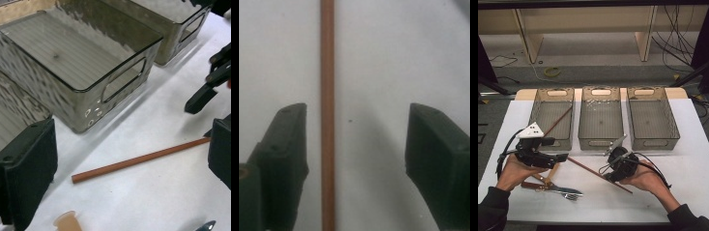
The distance from the camera to the loose chopstick seen at (326, 47) is 14.1cm.
From where the picture was taken, pixel (391, 72) is about 13.9cm away.
As the crow flies, pixel (362, 188) to pixel (396, 217) is 1.9cm.
From the camera's viewpoint, the closer of pixel (431, 146) and pixel (362, 188) is pixel (431, 146).
Of pixel (416, 158) and pixel (451, 101), the more remote from the camera is pixel (451, 101).
The z-distance from the camera to pixel (329, 37) is 14.1cm.
Pixel (396, 217) appears at a camera distance of 13.0cm.
